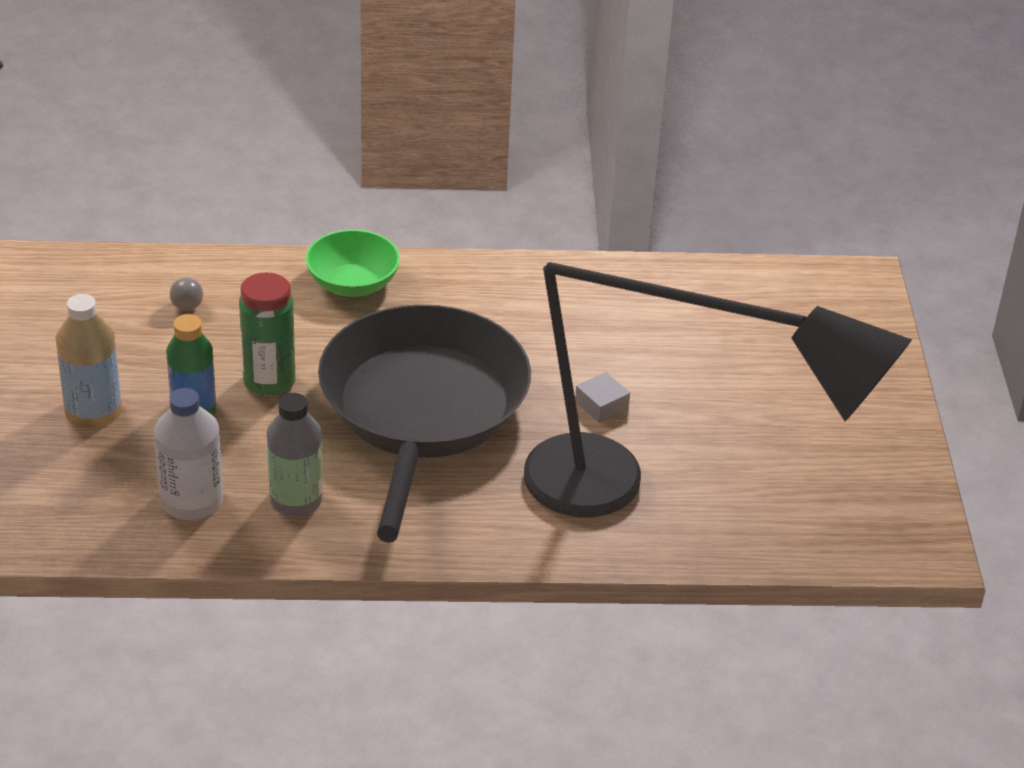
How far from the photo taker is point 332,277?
2.633 meters

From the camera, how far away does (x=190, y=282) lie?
100.71 inches

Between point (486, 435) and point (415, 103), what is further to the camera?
point (415, 103)

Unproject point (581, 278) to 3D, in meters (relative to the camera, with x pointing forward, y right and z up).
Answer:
(2.207, 0.071, 0.107)

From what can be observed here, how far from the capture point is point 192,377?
7.818ft

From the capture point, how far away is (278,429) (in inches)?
89.01

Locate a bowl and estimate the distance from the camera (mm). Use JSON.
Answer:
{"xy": [352, 262], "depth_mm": 2656}

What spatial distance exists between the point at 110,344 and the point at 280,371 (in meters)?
0.196

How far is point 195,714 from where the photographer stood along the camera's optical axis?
10.364 ft

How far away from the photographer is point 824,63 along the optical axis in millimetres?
4583

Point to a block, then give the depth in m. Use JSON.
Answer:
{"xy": [602, 397], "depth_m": 2.452}

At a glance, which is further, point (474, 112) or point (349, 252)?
point (474, 112)

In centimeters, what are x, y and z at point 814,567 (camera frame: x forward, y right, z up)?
(229.5, 31.9, -19.4)

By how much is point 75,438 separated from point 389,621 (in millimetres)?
1006

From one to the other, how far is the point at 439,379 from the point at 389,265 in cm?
20.6

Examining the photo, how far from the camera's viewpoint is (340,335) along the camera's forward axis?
8.163ft

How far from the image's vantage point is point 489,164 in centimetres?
414.0

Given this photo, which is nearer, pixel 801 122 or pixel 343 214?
pixel 343 214

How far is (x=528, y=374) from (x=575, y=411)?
135 millimetres
